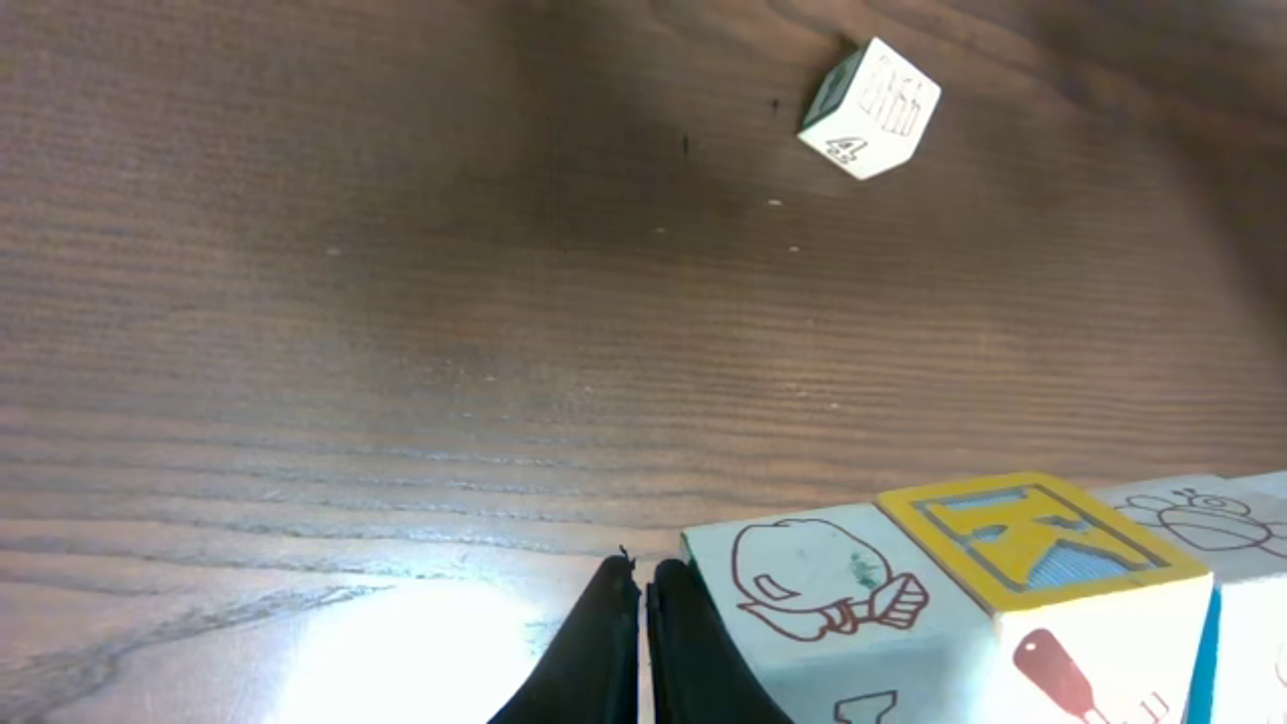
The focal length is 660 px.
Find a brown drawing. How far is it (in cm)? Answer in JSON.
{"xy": [819, 584], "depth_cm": 8.8}
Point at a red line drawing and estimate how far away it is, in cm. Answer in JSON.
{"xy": [1213, 521], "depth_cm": 10.4}
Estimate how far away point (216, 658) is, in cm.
18.2
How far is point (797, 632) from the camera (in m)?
0.080
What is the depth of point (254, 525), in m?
0.184
